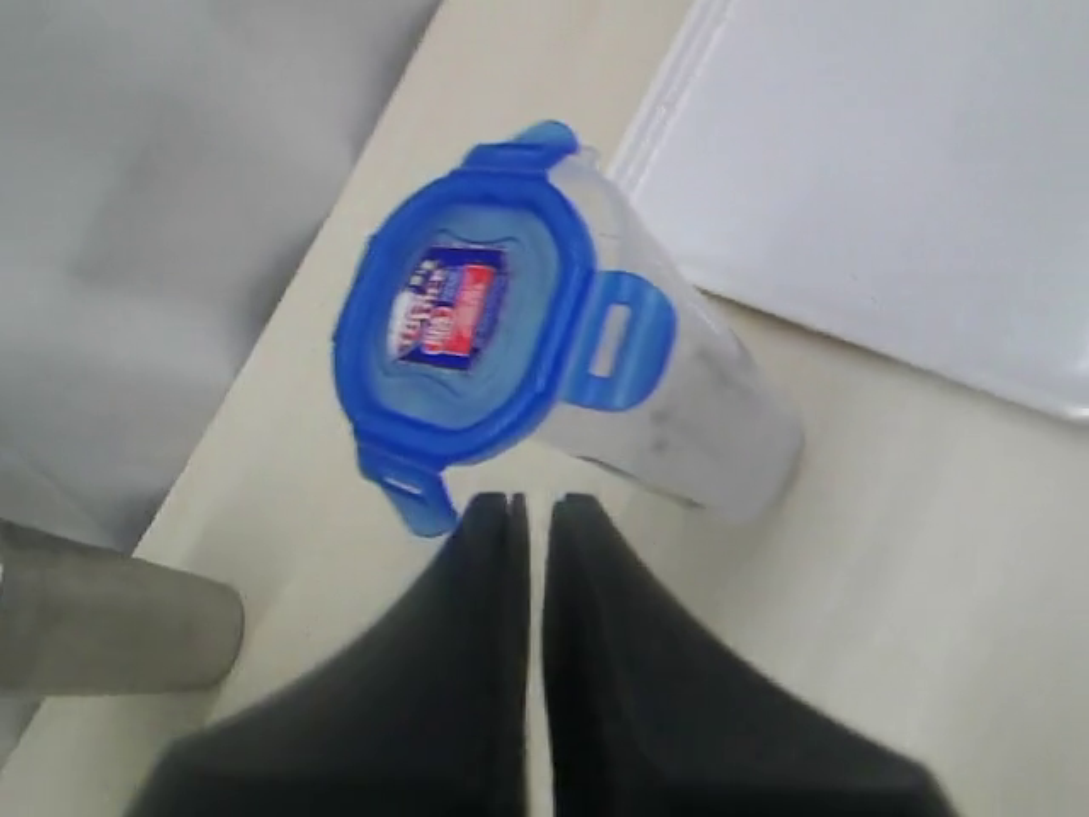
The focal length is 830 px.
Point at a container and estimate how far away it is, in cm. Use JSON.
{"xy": [516, 307], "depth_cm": 21.4}
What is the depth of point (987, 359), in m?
0.31
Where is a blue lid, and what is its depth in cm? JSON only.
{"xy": [485, 242], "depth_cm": 22.8}
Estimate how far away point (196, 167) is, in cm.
51.6
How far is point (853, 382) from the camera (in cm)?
33.6
